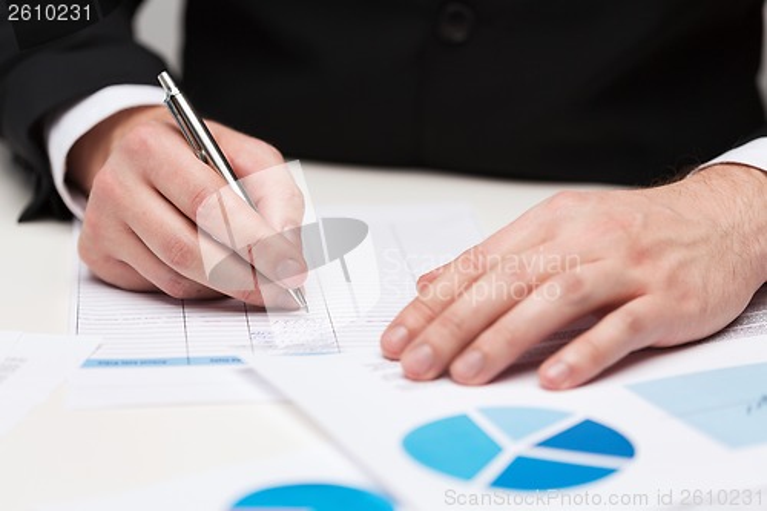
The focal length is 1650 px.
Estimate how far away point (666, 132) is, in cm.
97.2
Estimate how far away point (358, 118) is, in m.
0.984
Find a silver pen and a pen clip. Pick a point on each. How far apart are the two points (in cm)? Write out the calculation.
Silver pen: pixel (206, 148), depth ~ 75.3 cm
Pen clip: pixel (186, 131), depth ~ 76.0 cm
Gap in the image plane ~ 1.3 cm
Depth gap = 76.0 - 75.3 = 0.7 cm
Distance = sqrt(gap in the image plane**2 + depth gap**2) = sqrt(1.3**2 + 0.7**2) = 1.5 cm
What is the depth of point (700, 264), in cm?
71.1
